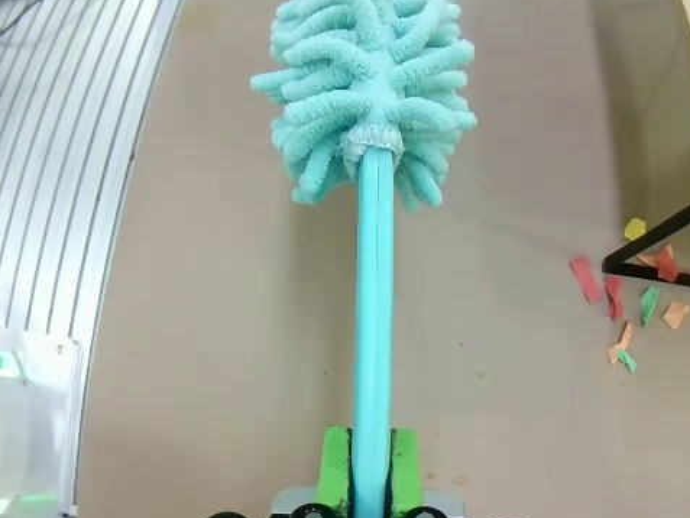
Distance between the spot at <467, 97> and the spot at <248, 489> please
Use centimetres. A rough figure will do.
Answer: 36
which of the spot at <246, 320> and the spot at <504, 80> does the camera see from farther away
Answer: spot at <504, 80>
Looking at this photo, is the spot at <248, 489> farther from the camera than the spot at <508, 0>?
Answer: No.
Determine whether the spot at <28, 472> is located at a distance greater than 77 cm from the camera.
Answer: No.
